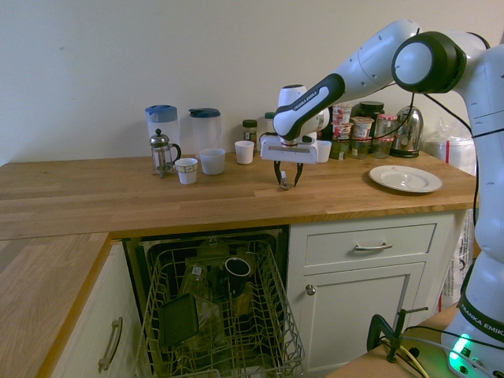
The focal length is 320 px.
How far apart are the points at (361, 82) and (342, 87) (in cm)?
4.4
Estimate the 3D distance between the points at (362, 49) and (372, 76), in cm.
6.7
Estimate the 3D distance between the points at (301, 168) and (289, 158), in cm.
5.7
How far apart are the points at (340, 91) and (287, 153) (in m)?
0.359
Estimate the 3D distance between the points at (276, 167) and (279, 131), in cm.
24.0
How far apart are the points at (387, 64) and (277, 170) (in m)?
0.532
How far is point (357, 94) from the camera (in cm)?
74.9
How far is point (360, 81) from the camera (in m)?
0.722
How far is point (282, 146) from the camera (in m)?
1.063
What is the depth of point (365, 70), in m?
0.703
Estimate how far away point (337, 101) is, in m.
0.768
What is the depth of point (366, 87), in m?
0.727
